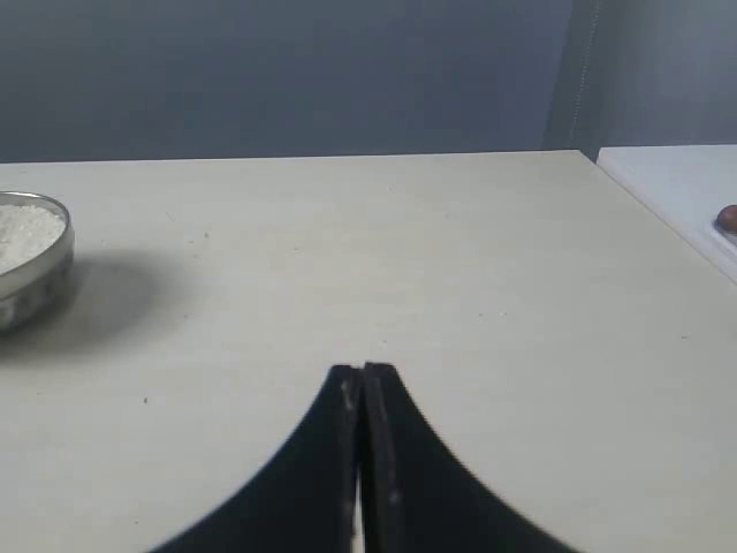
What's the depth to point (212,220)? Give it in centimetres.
Somewhere near 55 cm.
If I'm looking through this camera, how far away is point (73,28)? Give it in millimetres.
It's 781 mm away.
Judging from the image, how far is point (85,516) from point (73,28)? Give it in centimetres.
I get 71 cm.
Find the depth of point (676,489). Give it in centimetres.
31 cm, roughly.
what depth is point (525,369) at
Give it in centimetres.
That's 39 cm.
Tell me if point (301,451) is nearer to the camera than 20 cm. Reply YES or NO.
YES
